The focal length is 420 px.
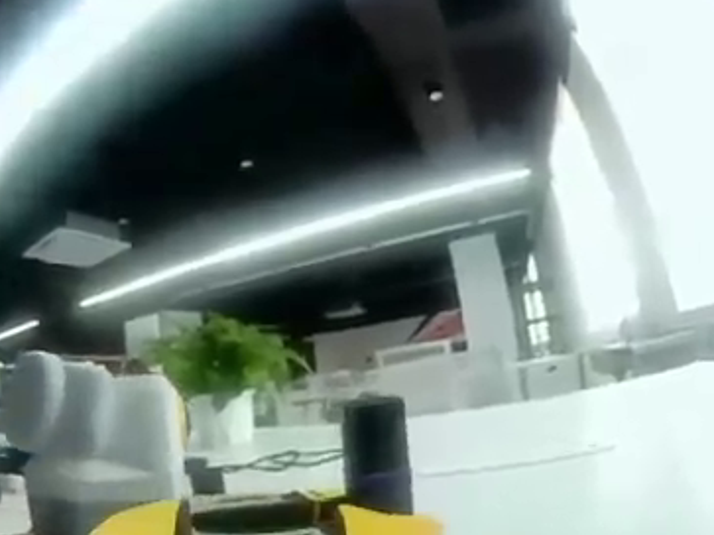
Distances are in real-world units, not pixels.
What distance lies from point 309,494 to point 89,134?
2933 mm

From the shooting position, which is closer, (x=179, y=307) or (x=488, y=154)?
(x=488, y=154)

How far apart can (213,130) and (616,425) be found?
2.842 m

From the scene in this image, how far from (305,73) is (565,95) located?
184.4 cm

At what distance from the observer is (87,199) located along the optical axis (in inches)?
115.96

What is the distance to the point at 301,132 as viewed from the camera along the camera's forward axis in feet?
9.595

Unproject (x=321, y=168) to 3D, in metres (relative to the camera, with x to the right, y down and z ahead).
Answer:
(-0.273, -0.824, 3.380)

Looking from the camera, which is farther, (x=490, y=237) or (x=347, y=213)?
(x=490, y=237)

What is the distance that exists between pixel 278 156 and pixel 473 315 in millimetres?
2915

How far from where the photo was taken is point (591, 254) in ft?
9.726

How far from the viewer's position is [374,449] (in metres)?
0.196

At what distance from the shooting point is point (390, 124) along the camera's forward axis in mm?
3007

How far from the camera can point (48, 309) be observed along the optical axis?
13.516 feet

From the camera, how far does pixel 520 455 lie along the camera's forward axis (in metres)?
0.474

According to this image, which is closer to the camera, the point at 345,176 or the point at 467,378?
the point at 467,378

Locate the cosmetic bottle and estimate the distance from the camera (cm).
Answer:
(374, 455), 19.5 cm

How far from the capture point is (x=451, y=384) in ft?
4.420

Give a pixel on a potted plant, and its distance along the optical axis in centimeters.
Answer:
[225, 364], 84.3 centimeters

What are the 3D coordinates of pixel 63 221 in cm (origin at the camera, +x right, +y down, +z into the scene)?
(-251.0, -47.1, 295.9)
